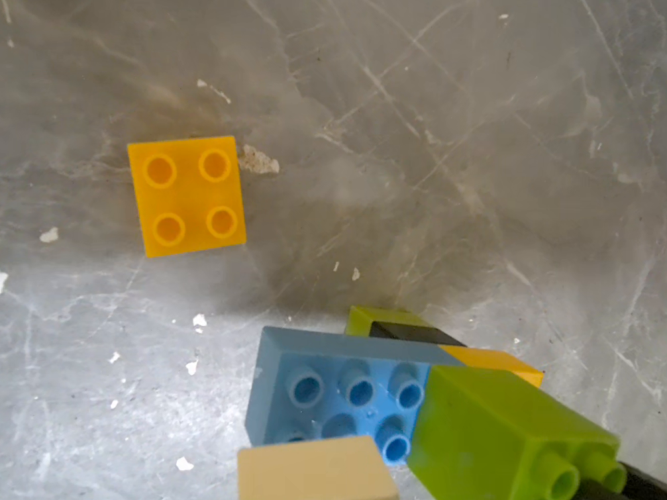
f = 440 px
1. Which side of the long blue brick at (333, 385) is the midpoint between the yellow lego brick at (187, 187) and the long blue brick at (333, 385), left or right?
left
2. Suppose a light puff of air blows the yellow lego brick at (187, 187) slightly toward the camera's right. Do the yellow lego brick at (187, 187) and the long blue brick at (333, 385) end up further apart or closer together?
closer together
